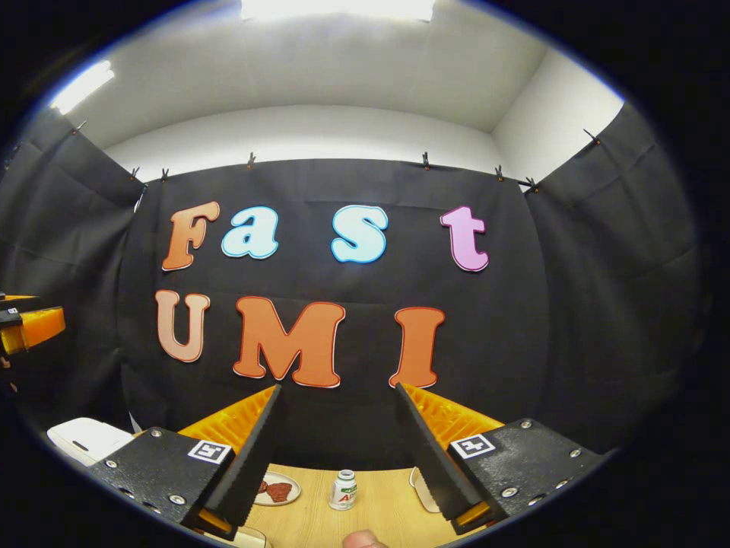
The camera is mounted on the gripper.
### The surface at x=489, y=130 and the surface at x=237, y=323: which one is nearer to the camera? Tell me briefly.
I'd say the surface at x=237, y=323.

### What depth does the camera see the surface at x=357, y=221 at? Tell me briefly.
Somewhere near 847 millimetres.

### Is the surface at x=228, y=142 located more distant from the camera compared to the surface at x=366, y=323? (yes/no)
yes

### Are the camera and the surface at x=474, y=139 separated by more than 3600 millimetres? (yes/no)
no

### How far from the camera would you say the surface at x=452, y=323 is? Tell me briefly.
Around 768 millimetres.

